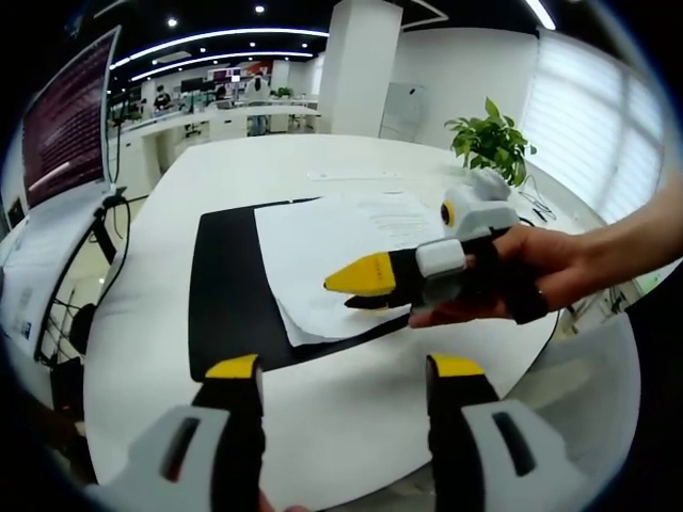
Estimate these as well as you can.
Identify the one closer to the camera: the spot at pixel 302,126 or the spot at pixel 419,130.
=> spot at pixel 419,130
farther from camera: the spot at pixel 359,128 than the spot at pixel 337,331? Write 1 for yes and 0 for no.
=> 1
Is the distance from the camera to the spot at pixel 416,386 smaller than the distance from the camera to the spot at pixel 301,107? Write 1 for yes and 0 for no.
=> 1
Measure the straight-line distance from the spot at pixel 419,130 to the spot at pixel 359,128. Measure in feet. A rough figure will do. Just the number.
=> 3
